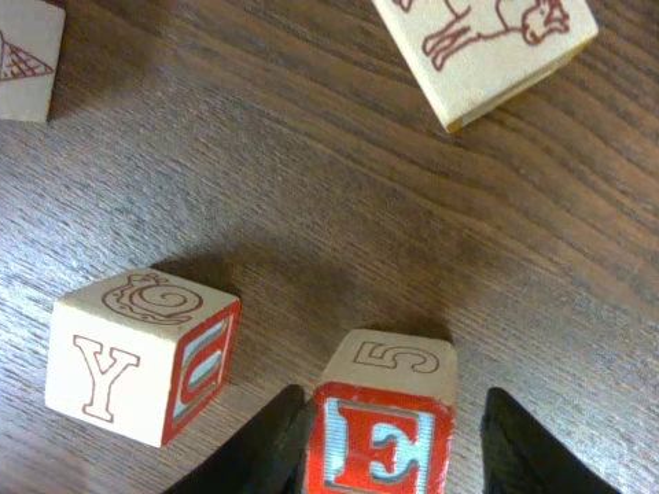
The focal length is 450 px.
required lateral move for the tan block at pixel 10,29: Left
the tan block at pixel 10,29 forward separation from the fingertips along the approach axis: 0.043 m
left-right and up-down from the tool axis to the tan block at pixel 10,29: 0.090 m to the left / 0.074 m up
